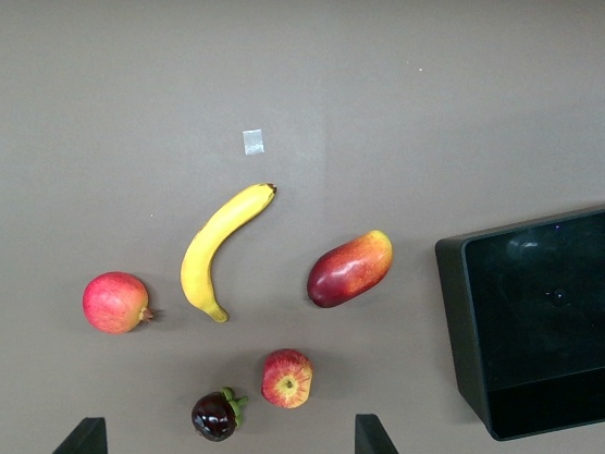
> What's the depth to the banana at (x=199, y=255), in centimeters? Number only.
52.2
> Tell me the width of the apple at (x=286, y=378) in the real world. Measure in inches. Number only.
2.4
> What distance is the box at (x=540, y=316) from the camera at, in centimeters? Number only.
55.9
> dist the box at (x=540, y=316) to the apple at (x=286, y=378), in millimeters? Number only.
353
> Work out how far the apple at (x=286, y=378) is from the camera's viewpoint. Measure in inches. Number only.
20.1
